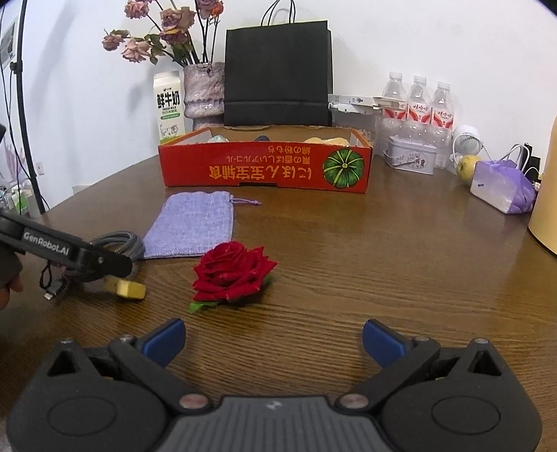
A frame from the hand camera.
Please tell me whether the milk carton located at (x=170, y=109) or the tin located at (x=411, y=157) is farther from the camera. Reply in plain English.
Of the milk carton located at (x=170, y=109) and the tin located at (x=411, y=157), the more remote from the camera is the milk carton.
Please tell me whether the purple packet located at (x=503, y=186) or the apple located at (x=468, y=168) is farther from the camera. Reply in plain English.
Of the purple packet located at (x=503, y=186) and the apple located at (x=468, y=168), the more remote from the camera is the apple.
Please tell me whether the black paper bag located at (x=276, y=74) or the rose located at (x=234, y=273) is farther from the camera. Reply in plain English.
Of the black paper bag located at (x=276, y=74) and the rose located at (x=234, y=273), the more remote from the camera is the black paper bag.
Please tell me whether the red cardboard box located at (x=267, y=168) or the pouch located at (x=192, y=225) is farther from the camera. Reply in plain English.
Of the red cardboard box located at (x=267, y=168) and the pouch located at (x=192, y=225), the more remote from the camera is the red cardboard box.
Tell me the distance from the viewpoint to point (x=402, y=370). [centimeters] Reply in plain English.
Relative to the camera, point (x=402, y=370) sits at a depth of 6 centimeters.
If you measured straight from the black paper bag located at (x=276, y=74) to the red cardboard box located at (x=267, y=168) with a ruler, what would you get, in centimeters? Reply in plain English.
From the black paper bag located at (x=276, y=74) to the red cardboard box located at (x=267, y=168) it is 31 centimeters.
